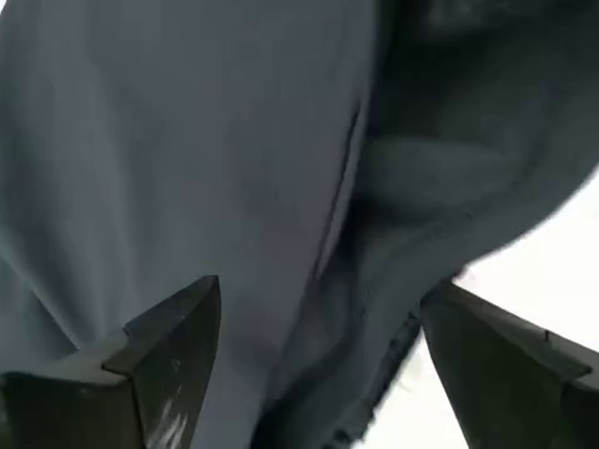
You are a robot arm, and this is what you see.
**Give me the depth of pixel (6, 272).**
Its depth is about 18.2 cm.

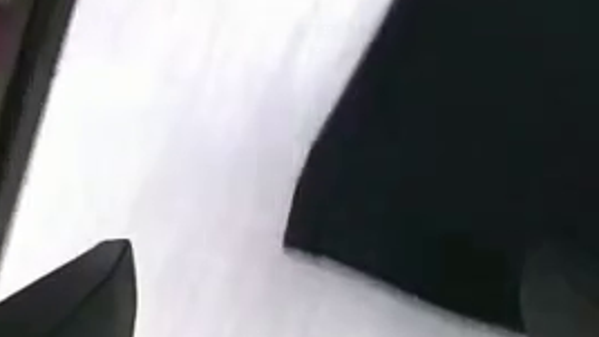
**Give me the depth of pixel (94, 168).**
Its depth is about 17.0 cm.

